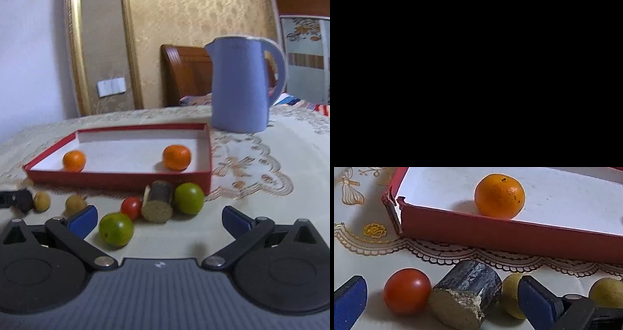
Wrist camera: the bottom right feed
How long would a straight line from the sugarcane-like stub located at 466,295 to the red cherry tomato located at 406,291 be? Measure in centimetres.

3.3 cm

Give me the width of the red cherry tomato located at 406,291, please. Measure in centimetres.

2.5 cm

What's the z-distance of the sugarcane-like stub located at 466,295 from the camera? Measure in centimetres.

15.1 cm

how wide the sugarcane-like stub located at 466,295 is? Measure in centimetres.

2.9 cm

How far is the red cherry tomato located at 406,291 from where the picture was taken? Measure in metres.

0.160 m

